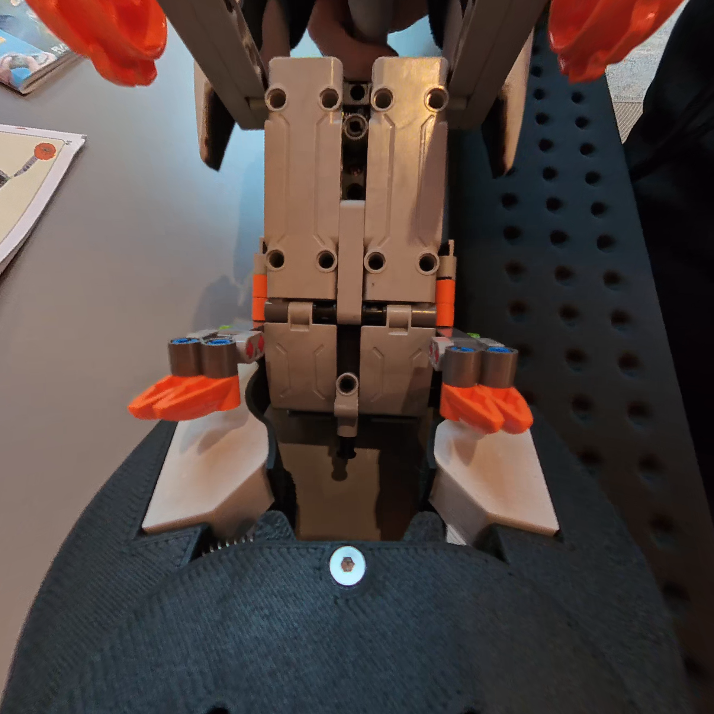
**Question:** Pixel x=390, y=312 is how far from pixel x=122, y=388?
a) 3 inches
b) 6 inches
**Answer:** b

**Question:** Which of the two, pixel x=122, y=388 or pixel x=373, y=148, is further from the camera?
a) pixel x=373, y=148
b) pixel x=122, y=388
**Answer:** b

**Question:** So how far away from us is pixel x=390, y=312 in this picture?
a) 4 inches
b) 2 inches
**Answer:** a

**Question:** Which is nearest the camera out of pixel x=680, y=198 and pixel x=254, y=407?
a) pixel x=254, y=407
b) pixel x=680, y=198
**Answer:** a

